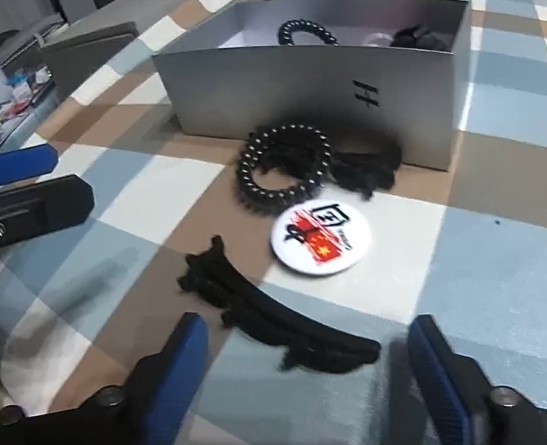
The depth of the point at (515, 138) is 0.180 m.
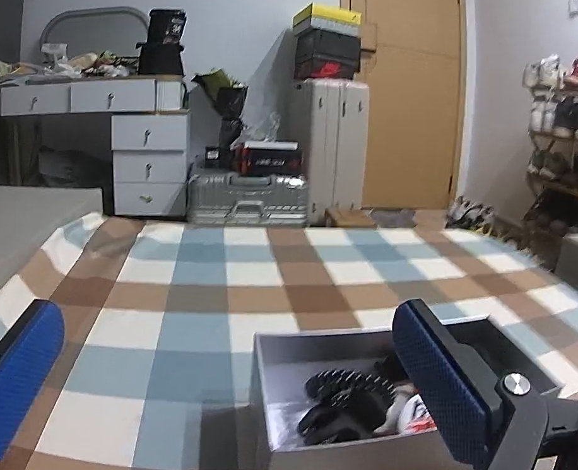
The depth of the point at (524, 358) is 0.224 m.
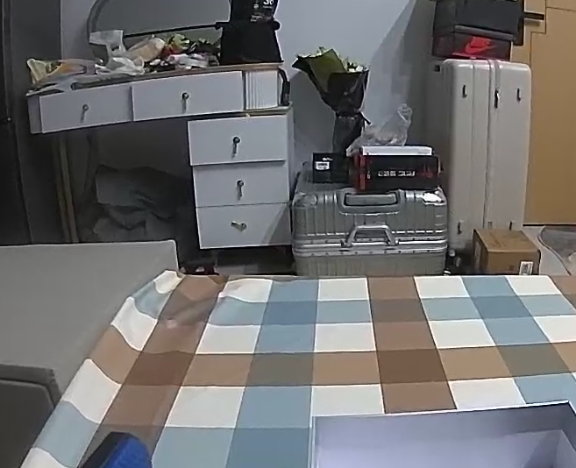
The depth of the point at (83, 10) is 2.139 m.
